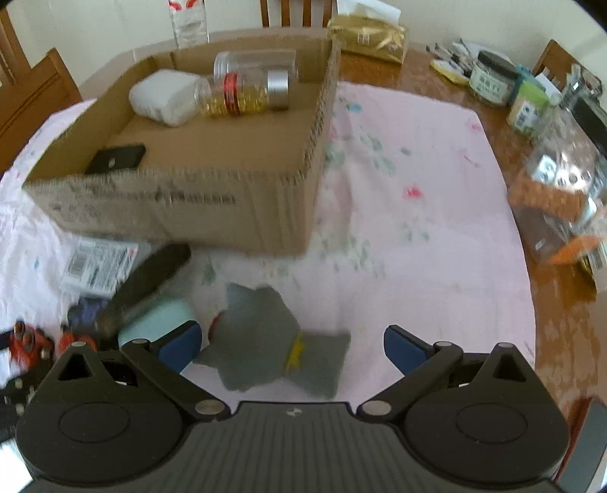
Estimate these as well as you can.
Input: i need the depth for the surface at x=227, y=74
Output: It's roughly 8.9 in from the lens.
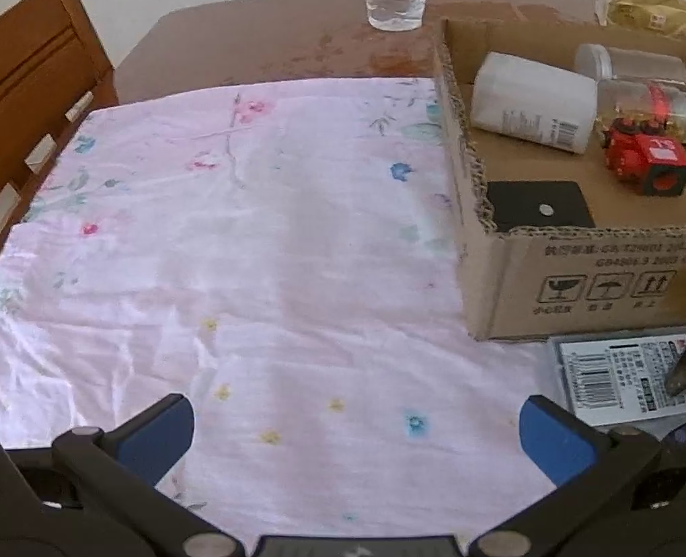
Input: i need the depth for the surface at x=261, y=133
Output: It's roughly 14.6 in from the lens.
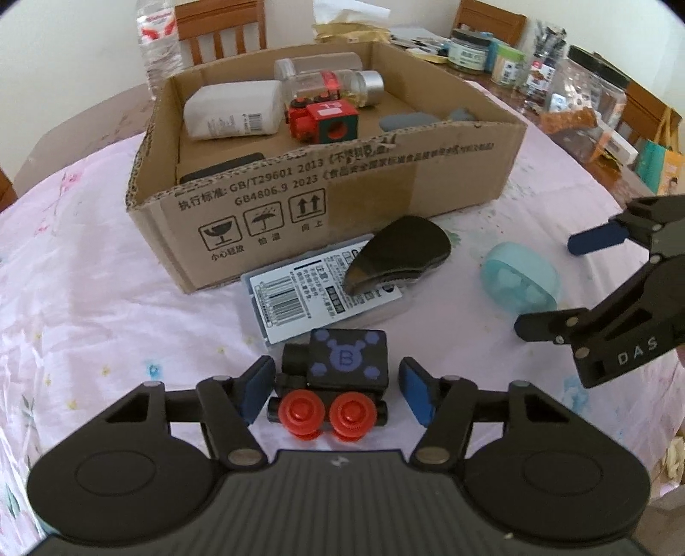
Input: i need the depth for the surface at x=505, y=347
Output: It's roughly 6.6 in from the lens.
